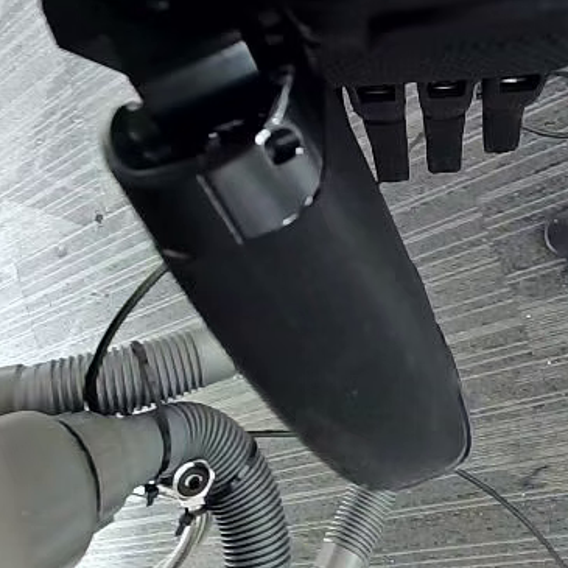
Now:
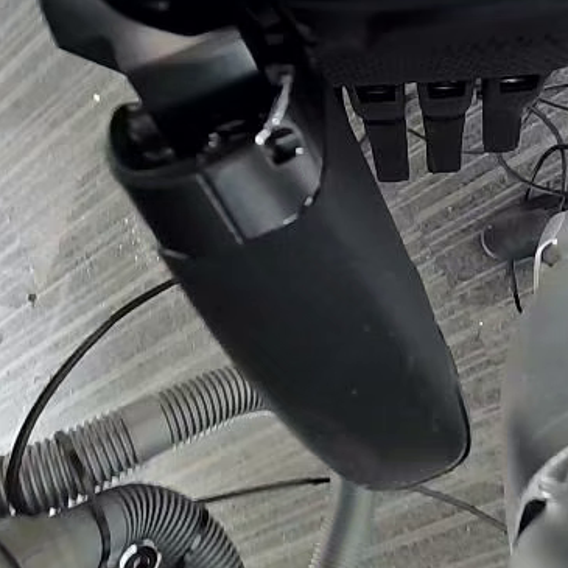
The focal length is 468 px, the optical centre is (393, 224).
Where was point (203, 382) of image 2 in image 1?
hidden
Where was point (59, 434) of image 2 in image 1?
[135, 345]
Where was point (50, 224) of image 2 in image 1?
hidden
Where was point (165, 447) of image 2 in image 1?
[227, 374]
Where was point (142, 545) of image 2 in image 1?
[197, 463]
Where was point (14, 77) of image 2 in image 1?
hidden
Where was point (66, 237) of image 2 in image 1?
hidden
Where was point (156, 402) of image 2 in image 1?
hidden
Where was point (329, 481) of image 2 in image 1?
hidden
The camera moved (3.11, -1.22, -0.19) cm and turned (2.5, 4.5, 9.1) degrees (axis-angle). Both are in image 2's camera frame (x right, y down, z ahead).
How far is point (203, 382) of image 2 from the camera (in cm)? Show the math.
In image 1: hidden, so can't triangulate
Depth ≈ 33.6 cm
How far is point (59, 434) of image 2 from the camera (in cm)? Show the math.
In image 1: (135, 345)
Lens distortion: small
With the camera's turn undone = (135, 345) rotated by (-2.5, -4.5, -9.1) degrees = (107, 418)
Shift in x = 107 - 59 = 48 px
Pixels from centre = 107 - 393 = -286 px
Depth = (focal length × move right - pixels from centre × move ahead) / shift = (468 × 3.11 - (-286) × (-0.19)) / 48 = (1455.48 - 54.34) / 48 = 1401.14 / 48 = 29.2 cm
